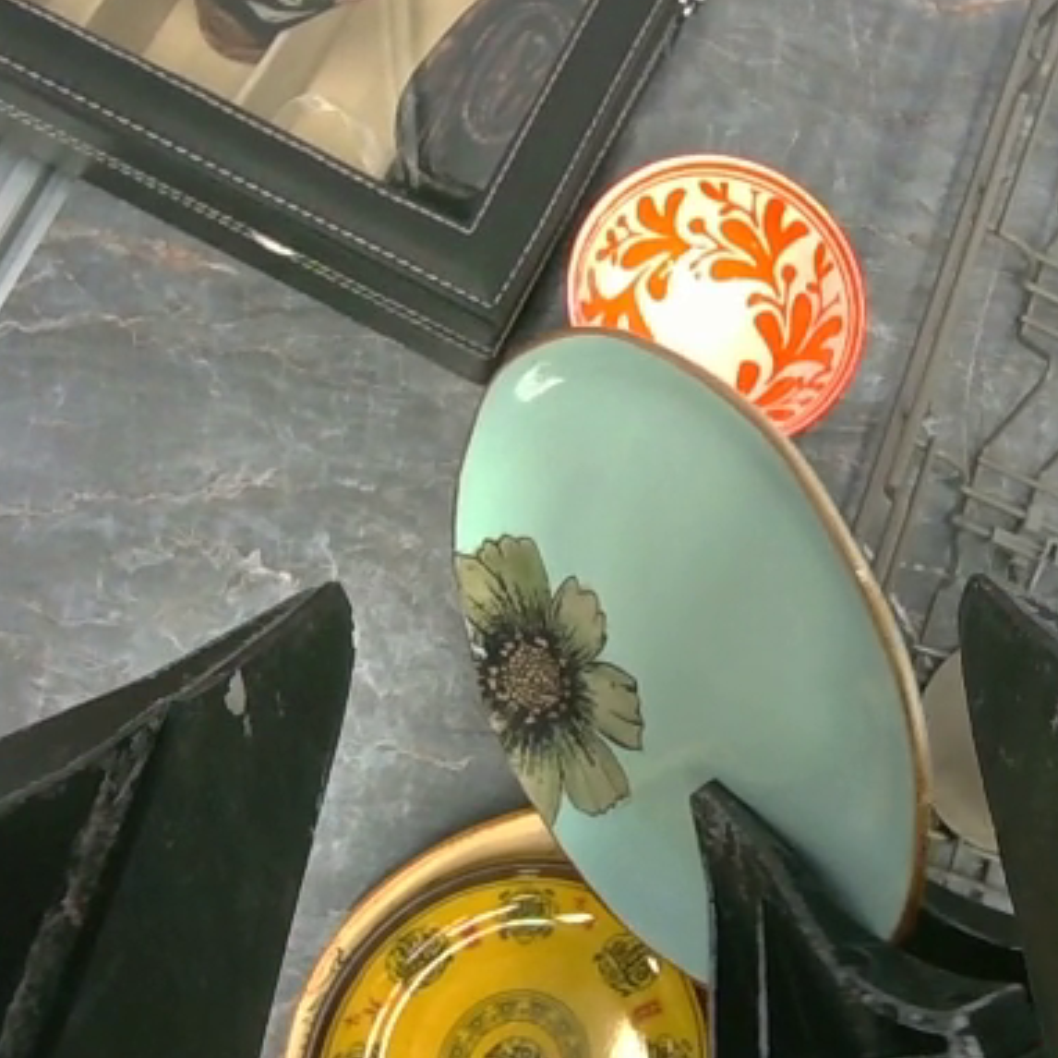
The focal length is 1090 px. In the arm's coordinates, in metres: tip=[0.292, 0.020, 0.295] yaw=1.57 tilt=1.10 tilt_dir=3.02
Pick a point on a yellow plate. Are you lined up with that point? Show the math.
Yellow plate: at (480, 998)
Going straight down, the gripper lands at: (523, 666)
Gap right in the image ~ -0.008 m
Gap up in the image ~ -0.116 m
Image right, in the arm's axes = (cos(yaw), sin(yaw)) = (cos(1.57), sin(1.57)) = (0.001, 1.000)
Image up, in the arm's axes = (-sin(yaw), cos(yaw)) = (-1.000, 0.001)
Move = gap right * image right + gap up * image up = -0.008 * (0.001, 1.000) + (-0.116) * (-1.000, 0.001) = (0.116, -0.008) m
New position = tip + move = (0.292, 0.020) + (0.116, -0.008) = (0.408, 0.012) m
Distance to move = sqrt(0.116**2 + (-0.008)**2) = 0.116 m
Lined up (within 0.02 m)? 0.116 >= 0.02, so no
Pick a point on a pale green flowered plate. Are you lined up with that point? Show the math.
Pale green flowered plate: at (679, 621)
Going straight down, the gripper lands at: (523, 666)
Gap right in the image ~ 0.037 m
Gap up in the image ~ 0.009 m
Image right, in the arm's axes = (cos(yaw), sin(yaw)) = (cos(1.57), sin(1.57)) = (0.001, 1.000)
Image up, in the arm's axes = (-sin(yaw), cos(yaw)) = (-1.000, 0.001)
Move = gap right * image right + gap up * image up = 0.037 * (0.001, 1.000) + 0.009 * (-1.000, 0.001) = (-0.009, 0.037) m
New position = tip + move = (0.292, 0.020) + (-0.009, 0.037) = (0.283, 0.057) m
Distance to move = sqrt((-0.009)**2 + 0.037**2) = 0.038 m
Lined up (within 0.02 m)? 0.038 >= 0.02, so no
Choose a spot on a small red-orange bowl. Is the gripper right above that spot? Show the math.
Small red-orange bowl: at (702, 256)
Going straight down, the gripper lands at: (523, 666)
Gap right in the image ~ 0.074 m
Gap up in the image ~ 0.167 m
Image right, in the arm's axes = (cos(yaw), sin(yaw)) = (cos(1.57), sin(1.57)) = (0.001, 1.000)
Image up, in the arm's axes = (-sin(yaw), cos(yaw)) = (-1.000, 0.001)
Move = gap right * image right + gap up * image up = 0.074 * (0.001, 1.000) + 0.167 * (-1.000, 0.001) = (-0.167, 0.074) m
New position = tip + move = (0.292, 0.020) + (-0.167, 0.074) = (0.125, 0.094) m
Distance to move = sqrt((-0.167)**2 + 0.074**2) = 0.183 m
Lined up (within 0.02 m)? 0.183 >= 0.02, so no
